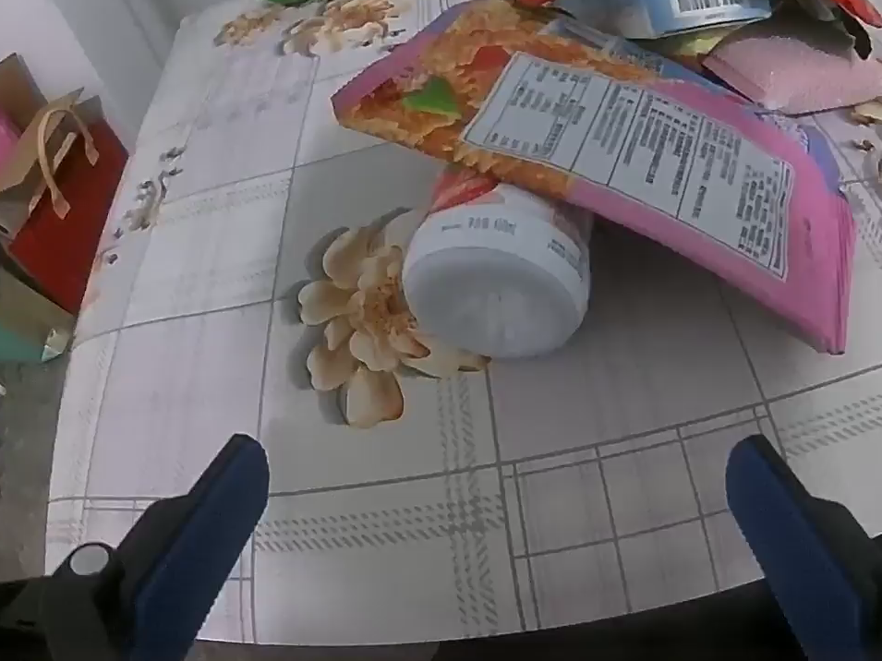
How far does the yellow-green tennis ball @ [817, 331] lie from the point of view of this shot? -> not in this picture
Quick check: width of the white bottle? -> 6.2 cm
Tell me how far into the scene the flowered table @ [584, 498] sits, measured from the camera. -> 18.3 cm
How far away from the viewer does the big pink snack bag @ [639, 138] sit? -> 19.1 cm
